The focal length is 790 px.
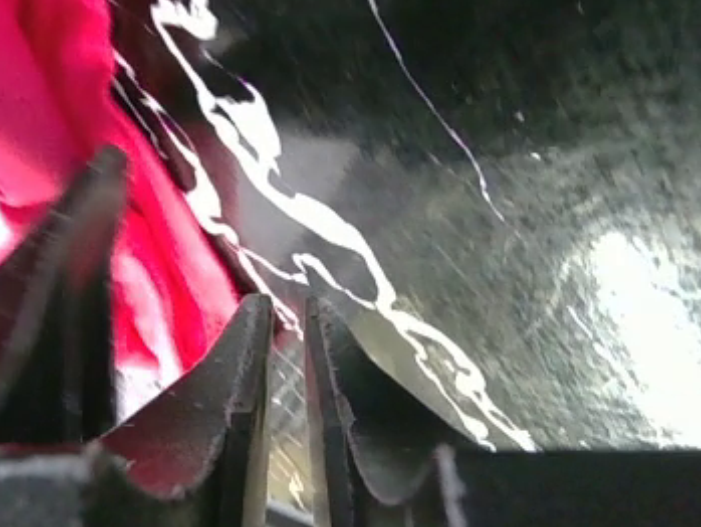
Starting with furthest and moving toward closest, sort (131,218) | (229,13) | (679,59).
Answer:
(131,218), (229,13), (679,59)

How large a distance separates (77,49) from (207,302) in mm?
93

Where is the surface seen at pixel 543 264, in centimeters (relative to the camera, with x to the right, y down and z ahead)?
(3.5, 0.0, 14.8)

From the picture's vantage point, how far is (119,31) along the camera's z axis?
0.575 ft

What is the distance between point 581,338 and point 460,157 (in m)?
0.045

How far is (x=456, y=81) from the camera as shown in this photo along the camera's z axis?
128mm

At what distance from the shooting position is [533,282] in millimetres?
153

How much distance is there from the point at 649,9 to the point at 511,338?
0.283 ft

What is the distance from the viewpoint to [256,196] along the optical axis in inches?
7.57

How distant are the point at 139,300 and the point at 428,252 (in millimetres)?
104

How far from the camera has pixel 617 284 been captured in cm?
14.0

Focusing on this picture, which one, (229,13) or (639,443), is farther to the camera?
(639,443)

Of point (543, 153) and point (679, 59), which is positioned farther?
point (543, 153)

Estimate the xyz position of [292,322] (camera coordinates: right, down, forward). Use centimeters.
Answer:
(-1.7, 1.7, 23.2)

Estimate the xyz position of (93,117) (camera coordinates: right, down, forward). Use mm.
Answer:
(-63, -35, 186)

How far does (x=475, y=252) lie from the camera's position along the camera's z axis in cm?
15.7

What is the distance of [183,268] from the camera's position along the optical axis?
23.1 centimetres

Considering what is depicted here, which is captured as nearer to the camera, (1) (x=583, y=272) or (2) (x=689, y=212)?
(2) (x=689, y=212)

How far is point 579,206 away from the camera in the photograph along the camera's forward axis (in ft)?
0.433

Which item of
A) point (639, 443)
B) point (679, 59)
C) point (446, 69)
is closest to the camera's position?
point (679, 59)

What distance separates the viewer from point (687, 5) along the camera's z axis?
0.097 metres

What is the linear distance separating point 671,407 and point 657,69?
0.076 metres

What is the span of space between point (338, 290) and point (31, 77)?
8.9cm
